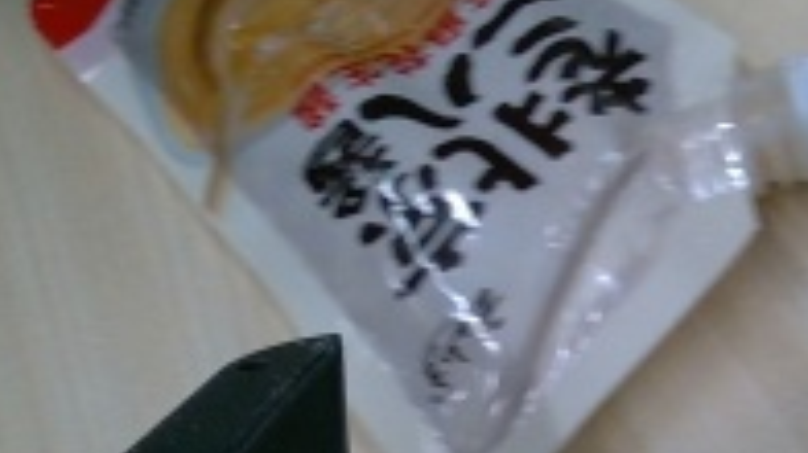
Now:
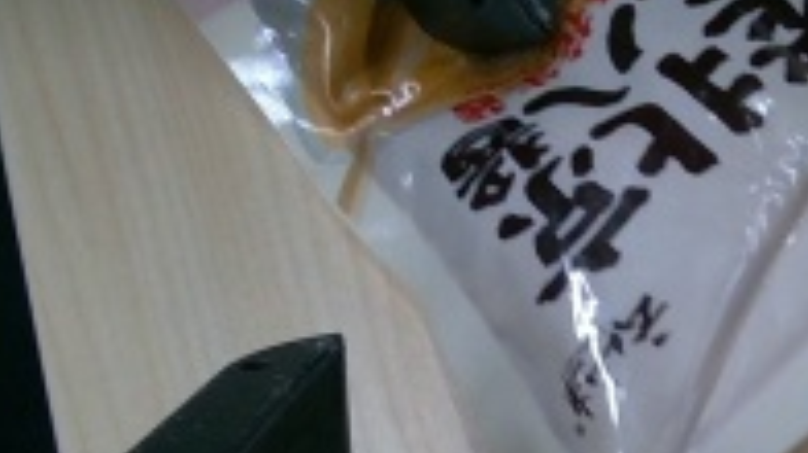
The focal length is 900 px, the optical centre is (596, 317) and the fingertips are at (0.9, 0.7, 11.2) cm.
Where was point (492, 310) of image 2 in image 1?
[350, 301]
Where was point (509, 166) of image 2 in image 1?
[362, 180]
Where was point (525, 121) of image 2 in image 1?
[366, 130]
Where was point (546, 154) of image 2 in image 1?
[393, 168]
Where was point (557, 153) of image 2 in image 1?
[403, 169]
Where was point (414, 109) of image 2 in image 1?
[264, 110]
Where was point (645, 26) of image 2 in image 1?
[478, 75]
